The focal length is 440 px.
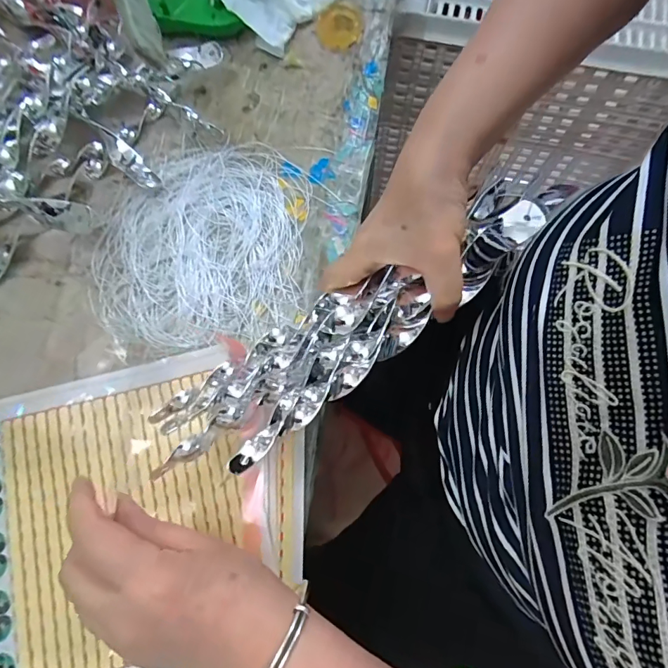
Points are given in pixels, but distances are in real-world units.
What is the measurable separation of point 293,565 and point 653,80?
2.131 ft

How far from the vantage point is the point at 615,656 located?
0.177 metres

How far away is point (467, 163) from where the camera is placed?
269 mm

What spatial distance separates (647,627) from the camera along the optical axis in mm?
168

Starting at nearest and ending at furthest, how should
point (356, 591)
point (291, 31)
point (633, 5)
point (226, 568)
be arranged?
point (226, 568), point (633, 5), point (291, 31), point (356, 591)

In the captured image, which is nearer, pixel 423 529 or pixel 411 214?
pixel 411 214

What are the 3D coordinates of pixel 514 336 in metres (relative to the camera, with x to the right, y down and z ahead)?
(0.101, 0.001, 0.245)

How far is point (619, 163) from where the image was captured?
64.9 centimetres

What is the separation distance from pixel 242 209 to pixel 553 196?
255 mm

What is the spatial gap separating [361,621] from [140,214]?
0.888 metres

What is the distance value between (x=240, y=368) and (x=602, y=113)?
0.583 meters

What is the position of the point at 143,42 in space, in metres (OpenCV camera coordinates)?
(-0.126, -0.193, 0.290)

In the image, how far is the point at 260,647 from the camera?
0.718 feet

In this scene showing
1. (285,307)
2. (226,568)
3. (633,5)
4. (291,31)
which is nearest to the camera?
(226,568)

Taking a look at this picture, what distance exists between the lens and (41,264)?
38.6 centimetres

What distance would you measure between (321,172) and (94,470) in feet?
1.019

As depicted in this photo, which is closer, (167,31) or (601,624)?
(601,624)

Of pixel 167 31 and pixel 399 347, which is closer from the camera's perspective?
pixel 399 347

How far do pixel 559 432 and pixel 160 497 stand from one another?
0.902 ft

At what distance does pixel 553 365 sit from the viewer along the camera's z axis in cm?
21.8

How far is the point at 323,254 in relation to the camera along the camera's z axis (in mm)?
381

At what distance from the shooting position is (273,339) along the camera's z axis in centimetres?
30.9

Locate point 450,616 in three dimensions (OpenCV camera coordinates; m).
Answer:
(0.238, 0.577, 0.894)
